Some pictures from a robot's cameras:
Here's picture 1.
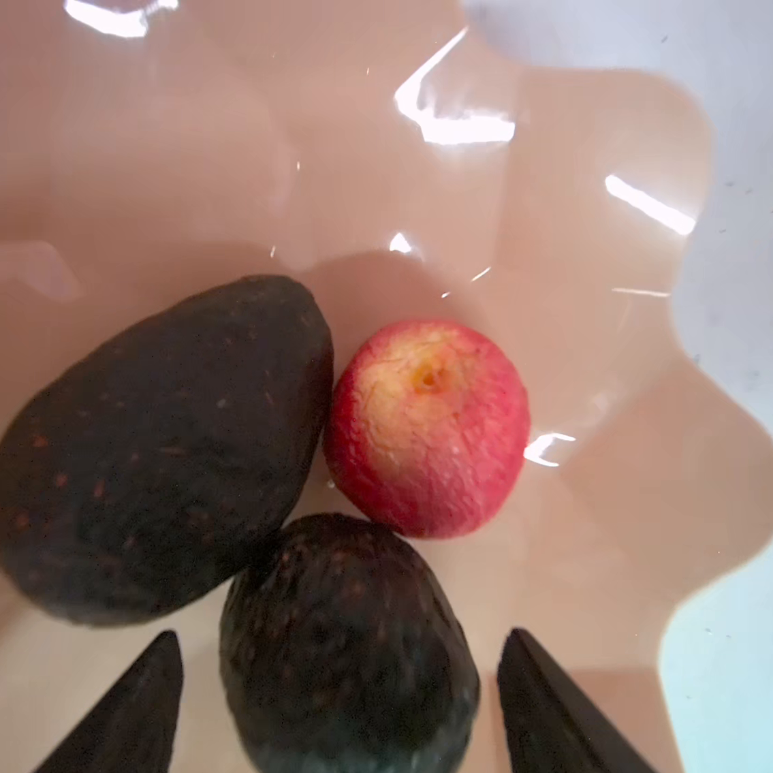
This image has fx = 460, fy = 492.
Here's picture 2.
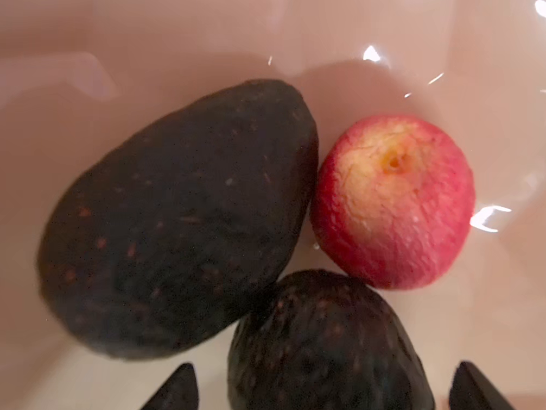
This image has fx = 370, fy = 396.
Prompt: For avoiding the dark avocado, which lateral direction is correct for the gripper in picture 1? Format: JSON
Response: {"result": "right"}

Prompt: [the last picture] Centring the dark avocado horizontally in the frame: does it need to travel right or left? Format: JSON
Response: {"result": "right"}

